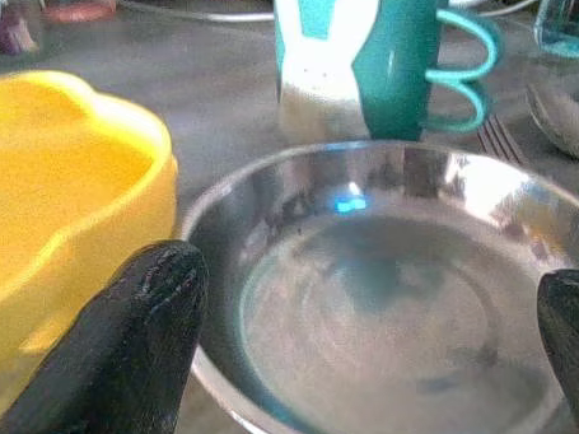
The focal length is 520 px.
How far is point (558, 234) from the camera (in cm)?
21.0
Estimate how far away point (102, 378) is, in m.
0.06
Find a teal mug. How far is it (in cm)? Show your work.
Pixel: (362, 15)
Edge pixels: (277, 47), (499, 39)
Apparent size = sqrt((499 - 277)**2 + (47 - 39)**2) = 222 px
Actual size ~ 9.8 cm
Distance = focal length * actual size / apparent size = 520 * 9.8 / 222 = 23.0 cm
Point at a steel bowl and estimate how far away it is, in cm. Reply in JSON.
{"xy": [369, 341], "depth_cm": 18.0}
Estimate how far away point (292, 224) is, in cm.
21.4
